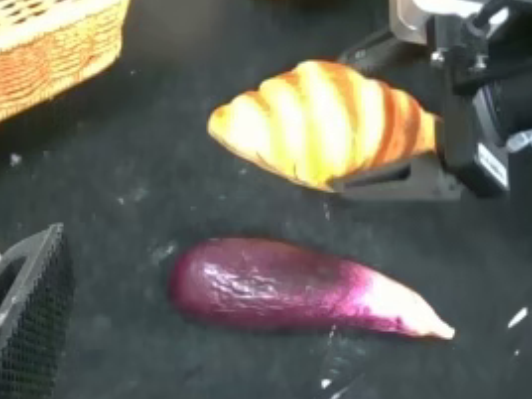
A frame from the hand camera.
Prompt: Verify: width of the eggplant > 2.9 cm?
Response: yep

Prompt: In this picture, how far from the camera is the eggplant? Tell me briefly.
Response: The eggplant is at a depth of 31.6 cm.

